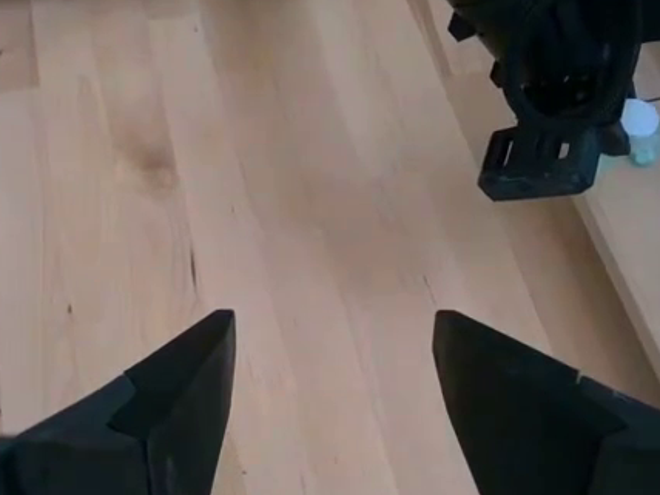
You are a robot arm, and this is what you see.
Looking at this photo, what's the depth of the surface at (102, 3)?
I'd estimate 0.420 meters.
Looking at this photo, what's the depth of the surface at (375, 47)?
I'd estimate 0.441 meters.
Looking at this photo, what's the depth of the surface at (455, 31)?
I'd estimate 0.272 meters.
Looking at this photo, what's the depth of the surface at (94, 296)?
I'd estimate 0.341 meters.
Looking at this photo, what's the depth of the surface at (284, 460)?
I'd estimate 0.323 meters.
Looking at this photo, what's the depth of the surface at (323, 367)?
I'd estimate 0.346 meters.
